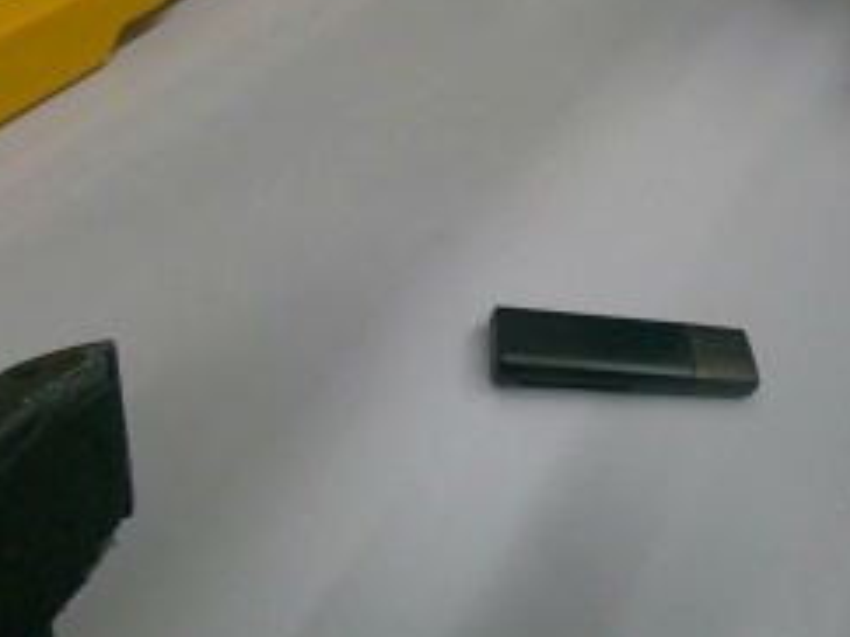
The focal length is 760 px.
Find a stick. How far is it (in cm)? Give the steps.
Pixel: (627, 355)
Edges: (491, 346), (753, 361)
Apparent span = sqrt((753 - 491)**2 + (361 - 346)**2) = 262 px
Actual span ~ 6.2 cm
Depth = focal length * actual span / apparent span = 760 * 6.2 / 262 = 18.0 cm
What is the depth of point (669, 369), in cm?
17.1
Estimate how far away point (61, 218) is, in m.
0.188
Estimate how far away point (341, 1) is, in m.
0.261
